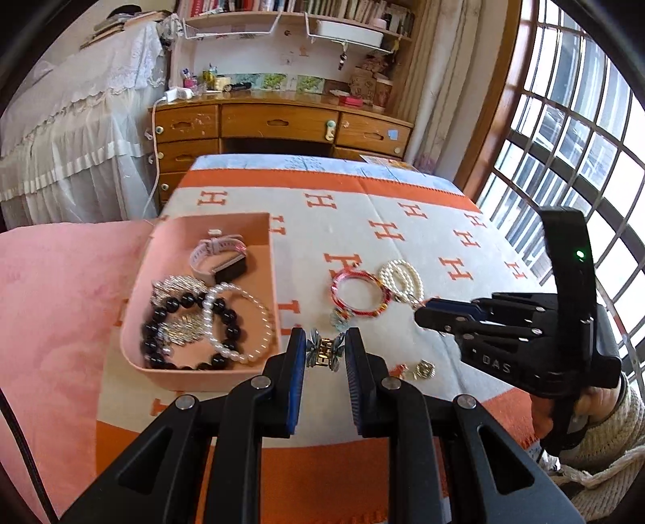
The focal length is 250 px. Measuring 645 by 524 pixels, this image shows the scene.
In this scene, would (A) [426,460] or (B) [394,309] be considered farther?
(B) [394,309]

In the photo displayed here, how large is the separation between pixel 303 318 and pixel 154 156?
1.130 m

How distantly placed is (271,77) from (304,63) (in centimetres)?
21.0

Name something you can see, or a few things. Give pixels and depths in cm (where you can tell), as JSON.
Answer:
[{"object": "black bead bracelet", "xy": [161, 319]}, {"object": "window", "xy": [585, 141]}, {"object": "pink-strapped watch", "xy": [220, 258]}, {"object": "pink box", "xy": [258, 369]}, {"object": "gold charm", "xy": [423, 369], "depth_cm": 21.2}, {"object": "wooden desk", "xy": [282, 125], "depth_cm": 88.1}]

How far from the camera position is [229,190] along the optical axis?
376 mm

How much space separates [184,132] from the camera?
81.1 centimetres

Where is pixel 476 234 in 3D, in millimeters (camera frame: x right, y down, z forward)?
(306, -78, 417)

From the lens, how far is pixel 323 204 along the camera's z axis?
383 millimetres

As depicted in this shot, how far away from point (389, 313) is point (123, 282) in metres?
0.457

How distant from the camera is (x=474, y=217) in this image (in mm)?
472

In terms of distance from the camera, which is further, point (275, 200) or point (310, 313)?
point (275, 200)

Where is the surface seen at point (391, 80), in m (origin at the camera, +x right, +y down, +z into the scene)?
(0.390, -1.078, 1.031)

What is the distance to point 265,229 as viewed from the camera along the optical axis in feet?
0.911

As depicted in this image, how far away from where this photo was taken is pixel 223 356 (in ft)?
0.582

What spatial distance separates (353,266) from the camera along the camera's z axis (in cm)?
29.3

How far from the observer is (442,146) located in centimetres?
92.9

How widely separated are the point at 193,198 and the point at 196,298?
8.66 inches

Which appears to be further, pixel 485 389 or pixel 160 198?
pixel 160 198
